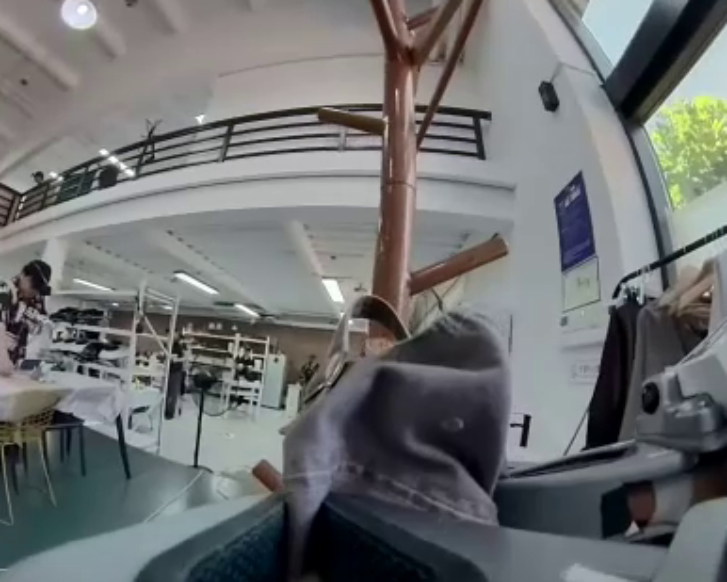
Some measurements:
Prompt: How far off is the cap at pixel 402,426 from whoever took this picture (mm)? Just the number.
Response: 102

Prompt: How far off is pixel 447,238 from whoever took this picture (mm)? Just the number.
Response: 3180

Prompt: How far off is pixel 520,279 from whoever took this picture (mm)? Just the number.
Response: 2046

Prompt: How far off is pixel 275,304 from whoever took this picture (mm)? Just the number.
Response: 5686

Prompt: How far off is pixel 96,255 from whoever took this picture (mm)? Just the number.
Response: 3286

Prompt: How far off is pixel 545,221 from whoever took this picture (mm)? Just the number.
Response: 1758

